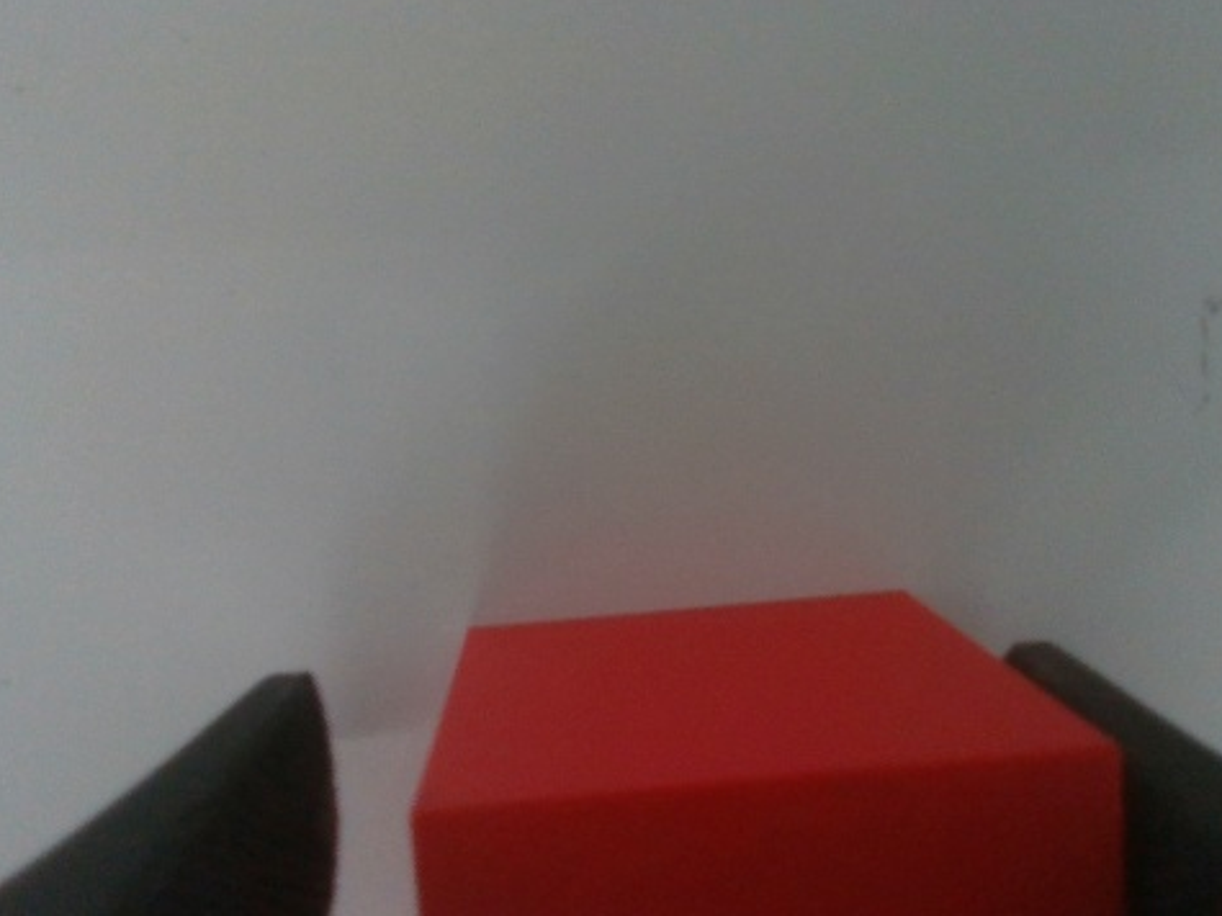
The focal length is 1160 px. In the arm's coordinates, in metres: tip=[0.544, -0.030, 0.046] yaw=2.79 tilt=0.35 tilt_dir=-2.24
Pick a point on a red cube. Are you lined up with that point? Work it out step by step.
Red cube: pixel (760, 747)
Going straight down, the gripper lands at: (671, 756)
Error right in the picture ~ 0.005 m
Error up in the picture ~ 0.007 m
Picture right, in the arm's axes = (cos(yaw), sin(yaw)) = (cos(2.79), sin(2.79)) = (-0.939, 0.344)
Picture up, in the arm's axes = (-sin(yaw), cos(yaw)) = (-0.344, -0.939)
Move = error right * picture right + error up * picture up = 0.005 * (-0.939, 0.344) + 0.007 * (-0.344, -0.939) = (-0.007, -0.005) m
Target = tip + move = (0.544, -0.030) + (-0.007, -0.005) = (0.537, -0.035) m
Distance to move = sqrt((-0.007)**2 + (-0.005)**2) = 0.009 m
Lined up (within 0.02 m)? 0.009 < 0.02, so yes
